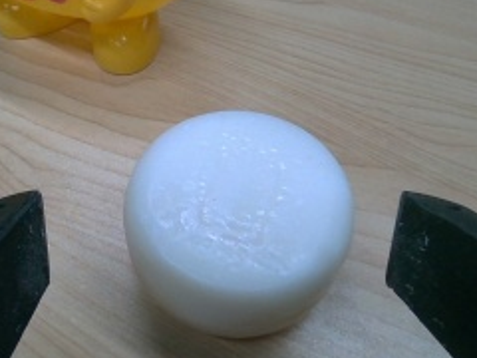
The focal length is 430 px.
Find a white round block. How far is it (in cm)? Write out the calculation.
Position in the image: (239, 221)
Edges: (124, 224), (352, 224)
Span in pixels = 352 - 124 = 228 px
Real span ≈ 6.1 cm
Depth = focal length × real span / span in pixels = 430 × 6.1 / 228 = 11.5 cm
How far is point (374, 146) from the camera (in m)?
0.174
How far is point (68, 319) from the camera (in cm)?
13.6
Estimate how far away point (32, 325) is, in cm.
13.5
